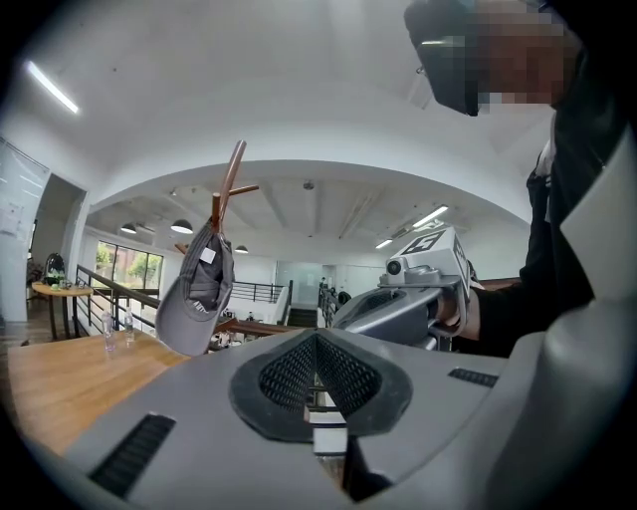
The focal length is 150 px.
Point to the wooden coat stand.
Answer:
(228,181)

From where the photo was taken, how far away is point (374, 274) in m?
7.122

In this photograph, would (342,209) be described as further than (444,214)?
Yes

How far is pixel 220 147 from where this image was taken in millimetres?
1028

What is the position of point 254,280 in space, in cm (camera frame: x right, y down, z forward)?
(-306.6, 114.2, 705.0)

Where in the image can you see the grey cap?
(198,291)

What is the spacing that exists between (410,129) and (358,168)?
2.879ft

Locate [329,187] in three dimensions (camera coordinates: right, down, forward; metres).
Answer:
(0.331, -1.731, 3.536)

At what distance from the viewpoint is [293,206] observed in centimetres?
471.1

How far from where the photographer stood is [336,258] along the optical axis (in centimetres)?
708.4

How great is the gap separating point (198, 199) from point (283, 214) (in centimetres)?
287.7

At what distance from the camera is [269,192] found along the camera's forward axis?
3.939 m

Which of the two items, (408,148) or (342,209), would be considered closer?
(408,148)

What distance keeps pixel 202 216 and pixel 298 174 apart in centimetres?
567.2

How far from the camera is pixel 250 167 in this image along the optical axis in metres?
1.064

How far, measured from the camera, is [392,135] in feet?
3.488

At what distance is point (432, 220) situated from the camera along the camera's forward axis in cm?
310.9

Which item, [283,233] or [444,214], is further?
[283,233]

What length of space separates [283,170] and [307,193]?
2.915 m
